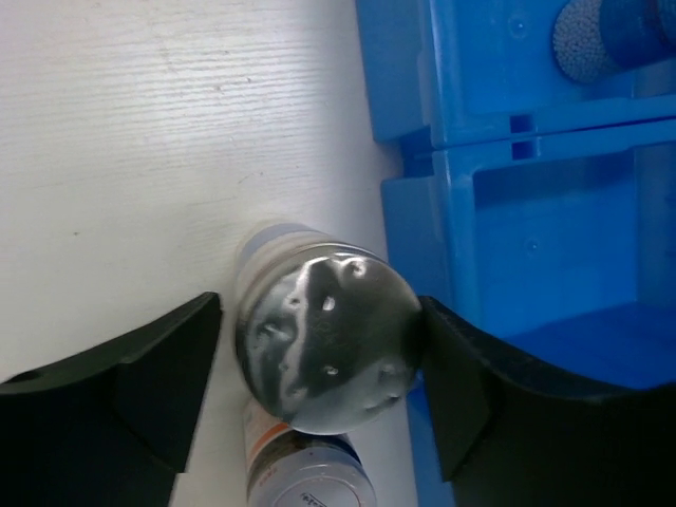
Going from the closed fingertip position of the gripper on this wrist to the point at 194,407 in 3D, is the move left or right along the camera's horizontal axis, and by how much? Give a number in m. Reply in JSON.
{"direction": "left", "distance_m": 0.036}

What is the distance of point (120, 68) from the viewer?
22.7 centimetres

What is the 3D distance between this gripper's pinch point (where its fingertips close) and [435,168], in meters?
0.074

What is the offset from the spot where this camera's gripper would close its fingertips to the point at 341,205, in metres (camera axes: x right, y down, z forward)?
(0.013, -0.050, 0.119)

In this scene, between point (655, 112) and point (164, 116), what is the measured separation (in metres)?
0.246

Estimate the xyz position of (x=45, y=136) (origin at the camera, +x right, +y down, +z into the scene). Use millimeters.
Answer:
(-155, -66, 224)

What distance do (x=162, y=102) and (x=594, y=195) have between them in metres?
0.306

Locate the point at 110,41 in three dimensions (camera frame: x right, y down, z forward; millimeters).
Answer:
(-120, -118, 224)

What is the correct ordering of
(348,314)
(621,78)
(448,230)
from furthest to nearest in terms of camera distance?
(621,78) > (448,230) > (348,314)

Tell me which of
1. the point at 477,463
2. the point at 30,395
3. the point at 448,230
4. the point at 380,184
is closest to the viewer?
the point at 30,395

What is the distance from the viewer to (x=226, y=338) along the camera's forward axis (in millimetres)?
265

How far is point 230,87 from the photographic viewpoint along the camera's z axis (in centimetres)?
24.2

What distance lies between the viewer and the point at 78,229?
23.5 cm

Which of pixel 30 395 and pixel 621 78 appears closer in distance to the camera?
pixel 30 395

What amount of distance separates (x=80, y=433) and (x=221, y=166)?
0.649 feet

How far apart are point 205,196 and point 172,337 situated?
0.510ft

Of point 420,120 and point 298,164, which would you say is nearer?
point 420,120

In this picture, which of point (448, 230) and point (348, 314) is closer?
point (348, 314)

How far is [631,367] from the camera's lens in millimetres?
248

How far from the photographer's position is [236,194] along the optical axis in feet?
0.826

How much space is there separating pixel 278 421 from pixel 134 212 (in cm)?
14.5

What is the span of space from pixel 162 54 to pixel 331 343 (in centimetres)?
20.2

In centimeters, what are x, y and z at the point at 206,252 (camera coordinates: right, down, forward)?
(-7.5, -0.3, 25.3)

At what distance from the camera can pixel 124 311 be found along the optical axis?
0.247 meters

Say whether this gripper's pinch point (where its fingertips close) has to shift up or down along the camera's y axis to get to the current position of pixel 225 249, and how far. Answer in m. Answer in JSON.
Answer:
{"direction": "up", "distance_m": 0.021}

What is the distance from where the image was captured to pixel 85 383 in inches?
2.80

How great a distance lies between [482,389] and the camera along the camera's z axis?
0.268ft
